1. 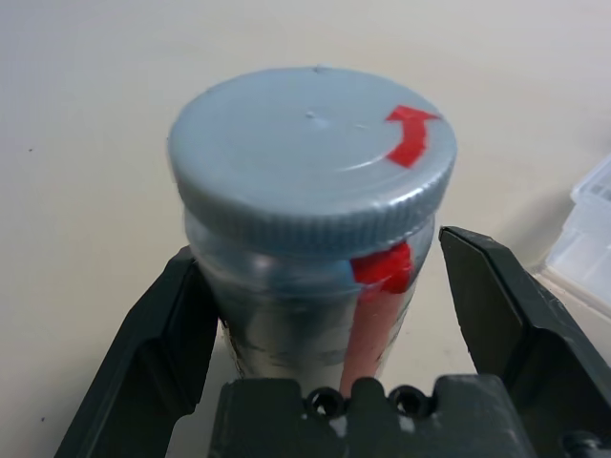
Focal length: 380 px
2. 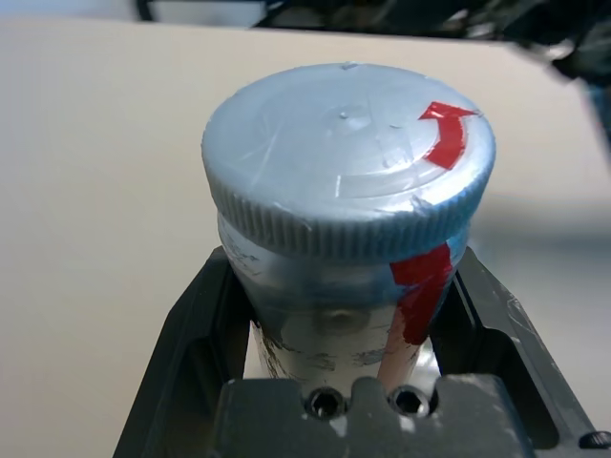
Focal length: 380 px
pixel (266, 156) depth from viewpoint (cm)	7
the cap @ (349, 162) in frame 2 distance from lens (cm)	7
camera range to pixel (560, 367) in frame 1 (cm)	7
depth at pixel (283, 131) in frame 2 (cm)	7
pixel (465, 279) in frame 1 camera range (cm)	10
